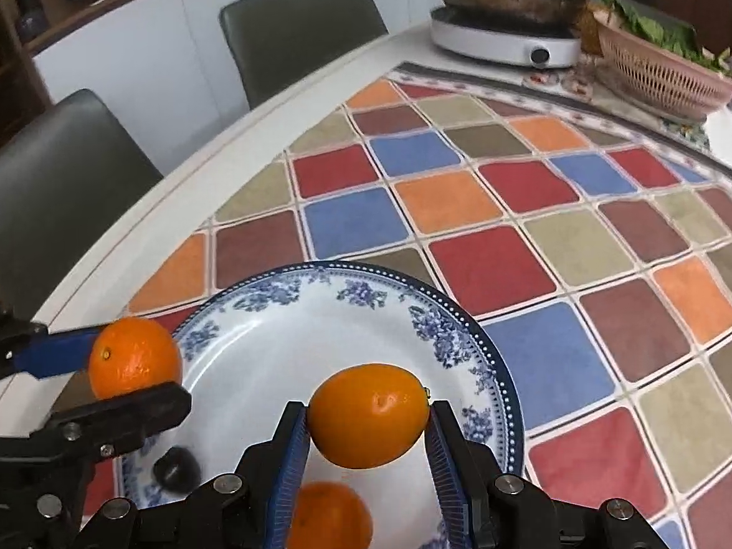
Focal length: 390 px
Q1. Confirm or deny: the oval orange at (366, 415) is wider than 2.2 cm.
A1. yes

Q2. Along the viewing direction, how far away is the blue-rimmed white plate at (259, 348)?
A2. About 22.0 cm.

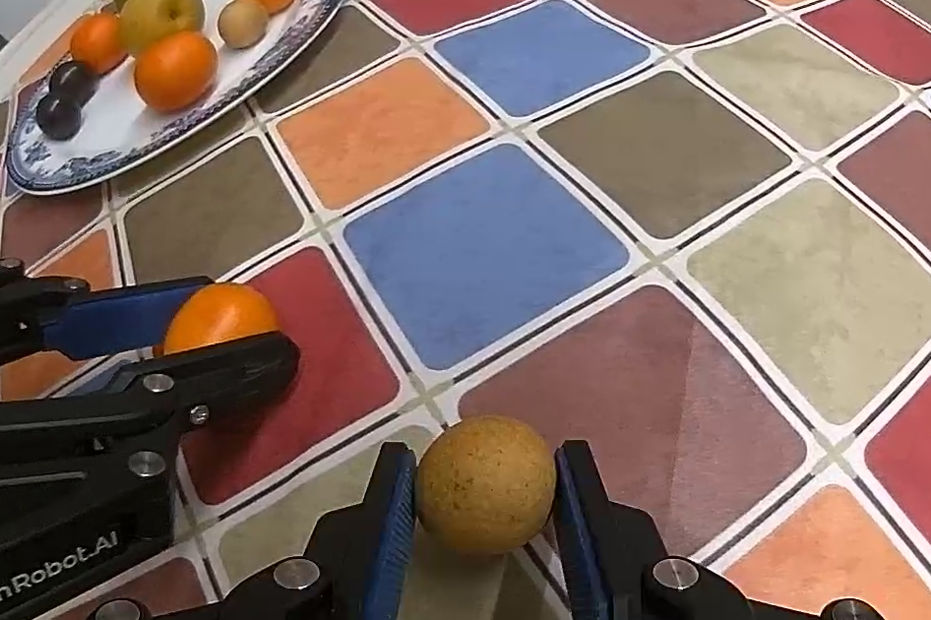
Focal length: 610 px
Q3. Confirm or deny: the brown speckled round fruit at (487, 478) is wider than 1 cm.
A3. yes

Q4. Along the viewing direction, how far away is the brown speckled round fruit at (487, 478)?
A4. About 10.0 cm.

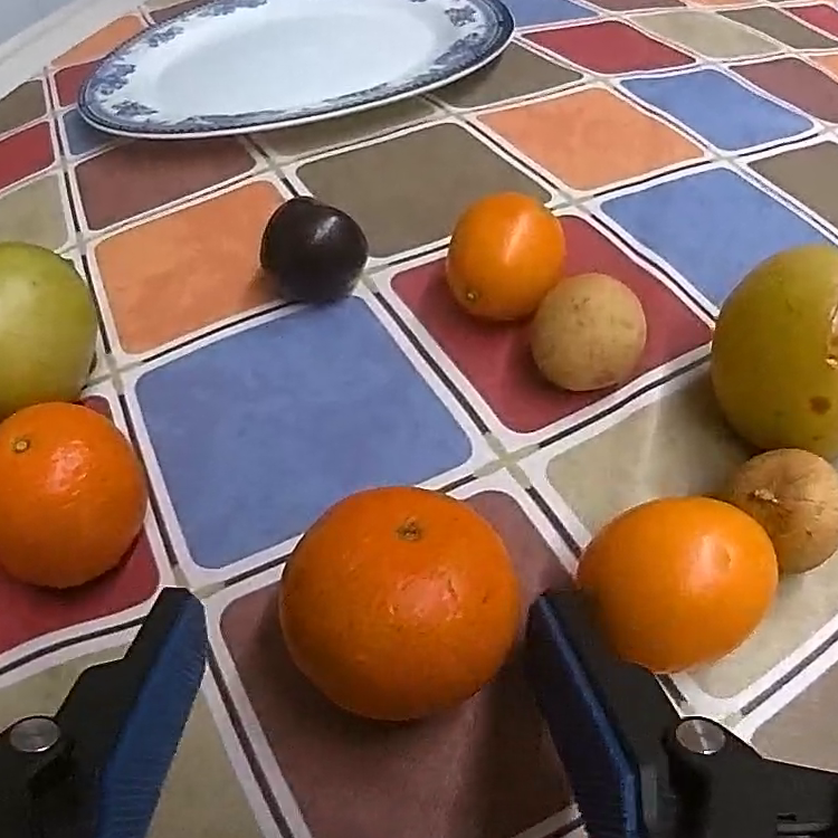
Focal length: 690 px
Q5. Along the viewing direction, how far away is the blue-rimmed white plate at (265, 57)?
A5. About 30.9 cm.

